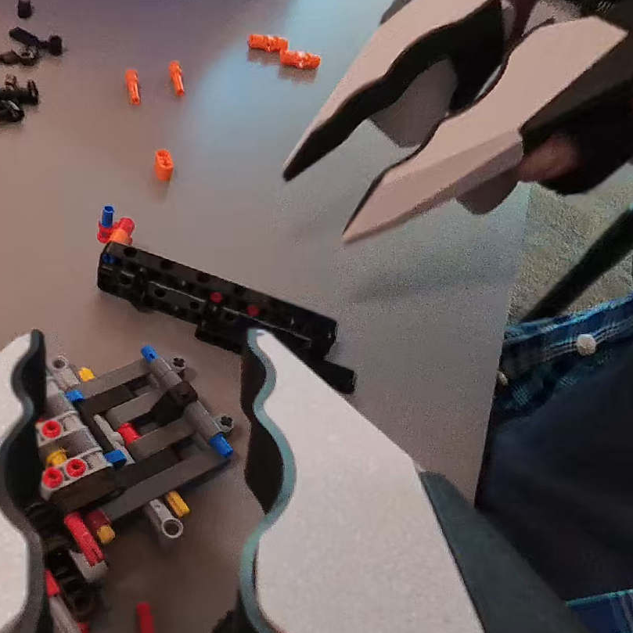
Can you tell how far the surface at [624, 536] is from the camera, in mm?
226 millimeters
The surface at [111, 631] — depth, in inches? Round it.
7 inches
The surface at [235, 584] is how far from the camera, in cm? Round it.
21 centimeters
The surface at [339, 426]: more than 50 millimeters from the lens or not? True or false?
True
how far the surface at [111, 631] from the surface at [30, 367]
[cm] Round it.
12 centimeters
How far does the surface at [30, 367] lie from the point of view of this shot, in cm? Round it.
11 centimeters
